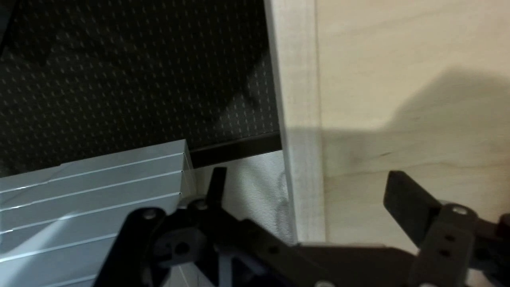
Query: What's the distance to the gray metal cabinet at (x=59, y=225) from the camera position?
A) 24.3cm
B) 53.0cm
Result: B
